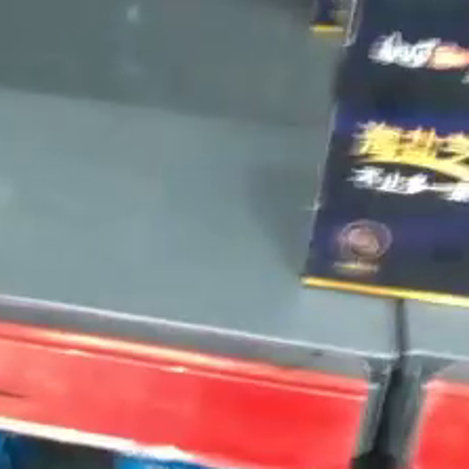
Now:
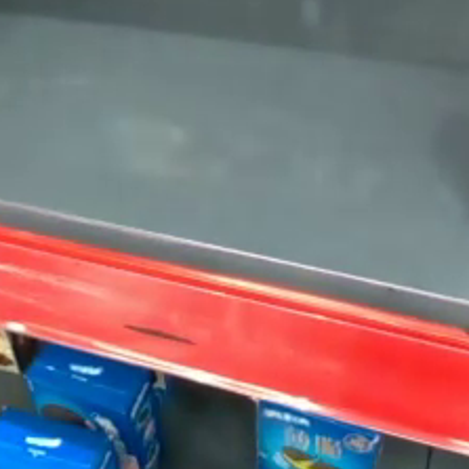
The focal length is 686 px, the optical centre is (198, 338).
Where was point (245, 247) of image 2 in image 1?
[75, 302]
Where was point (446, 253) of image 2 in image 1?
[263, 296]
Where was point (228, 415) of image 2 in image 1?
[87, 457]
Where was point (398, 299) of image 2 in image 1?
[222, 343]
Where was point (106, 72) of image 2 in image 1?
out of view
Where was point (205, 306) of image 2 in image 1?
[40, 361]
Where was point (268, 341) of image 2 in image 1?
[105, 391]
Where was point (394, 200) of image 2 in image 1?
[214, 249]
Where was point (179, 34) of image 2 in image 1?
[3, 92]
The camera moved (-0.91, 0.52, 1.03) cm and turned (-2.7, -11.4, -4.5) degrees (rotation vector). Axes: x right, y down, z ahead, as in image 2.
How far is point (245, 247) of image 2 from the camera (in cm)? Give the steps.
Same point in image 1: (75, 302)
Lens distortion: small
With the camera's turn undone = (75, 302) rotated by (2.7, 11.4, 4.5) degrees = (217, 266)
Parallax in x = 217 − 245 = -28 px
Pixels from centre = 217 − 198 = 19 px
Depth = (focal length × move right − pixels from centre × move ahead) / parallax = (686 × (-0.91) − 19 × 1.03) / (-28) = (-624.26 − 19.57) / (-28) = -643.83 / (-28) = 23.0 cm
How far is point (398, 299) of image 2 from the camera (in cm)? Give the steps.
Same point in image 1: (222, 343)
Lens distortion: small
With the camera's turn undone = (222, 343) rotated by (2.7, 11.4, 4.5) degrees = (362, 318)
Parallax in x = 362 − 398 = -36 px
Pixels from centre = 362 − 198 = 164 px
Depth = (focal length × move right − pixels from centre × move ahead) / parallax = (686 × (-0.91) − 164 × 1.03) / (-36) = (-624.26 − 168.92) / (-36) = -793.18 / (-36) = 22.0 cm
